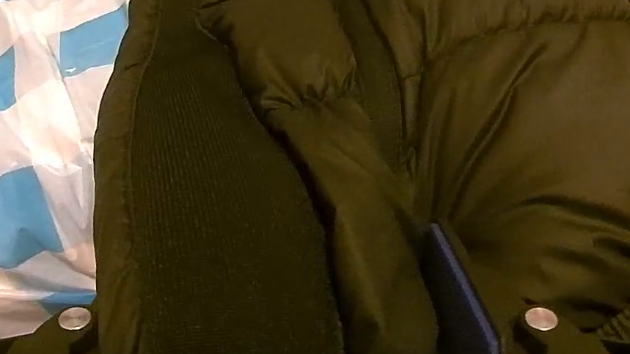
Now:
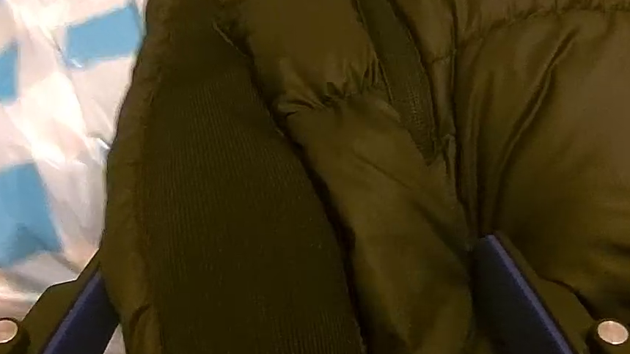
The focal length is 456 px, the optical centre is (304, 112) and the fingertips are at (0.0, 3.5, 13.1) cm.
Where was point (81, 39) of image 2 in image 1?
[73, 44]
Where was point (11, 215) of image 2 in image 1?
[12, 219]
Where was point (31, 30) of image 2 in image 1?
[26, 35]
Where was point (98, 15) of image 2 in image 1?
[90, 19]
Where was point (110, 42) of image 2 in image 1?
[102, 47]
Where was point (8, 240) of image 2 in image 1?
[10, 242]
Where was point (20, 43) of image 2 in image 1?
[15, 49]
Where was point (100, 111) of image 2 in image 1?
[93, 115]
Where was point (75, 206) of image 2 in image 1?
[73, 209]
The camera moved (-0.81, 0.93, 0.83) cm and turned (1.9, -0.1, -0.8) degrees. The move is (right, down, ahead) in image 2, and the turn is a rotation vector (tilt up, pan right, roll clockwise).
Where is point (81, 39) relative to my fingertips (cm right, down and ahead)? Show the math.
Same point in image 1: (73, 44)
Lens distortion: noticeable, but triangulation still works here
Corrected for the turn = (73, 44) rotated by (-1.9, 0.1, 0.8) degrees = (76, 56)
Shift in y = 56 - 39 = 17 px
Pixels from centre = 56 - 112 = -56 px
Depth = (focal length · move down - pixels from centre · move ahead) / shift = (456 · 0.93 - (-56) · 0.83) / 17 = (424.08 - (-46.48)) / 17 = 470.56 / 17 = 27.7 cm
Right of the camera ≈ -15.0 cm
Down from the camera ≈ -4.9 cm
From the fingertips = (right, down, depth) - fingertips = (-15.0, -4.9, 27.7) - (0.0, 3.5, 13.1) = (-15.0, -8.4, 14.6) cm
If I closed now, would that point be between the fingertips? no
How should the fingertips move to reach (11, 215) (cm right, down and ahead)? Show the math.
Same point in image 1: (12, 219)
Lens distortion: noticeable, but triangulation still works here
Corrected for the turn = (12, 219) rotated by (-1.9, 0.1, 0.8) degrees = (9, 231)
Shift in y = 231 - 215 = 16 px
Pixels from centre = 231 - 112 = 119 px
Depth = (focal length · move down - pixels from centre · move ahead) / shift = (456 · 0.93 - 119 · 0.83) / 16 = (424.08 - 98.77) / 16 = 325.31 / 16 = 20.3 cm
Right of the camera ≈ -15.7 cm
Down from the camera ≈ 5.5 cm
From the fingertips = (right, down, depth) - fingertips = (-15.7, 5.5, 20.3) - (0.0, 3.5, 13.1) = (-15.7, 2.0, 7.2) cm
If I closed now, would that point be between the fingertips? no
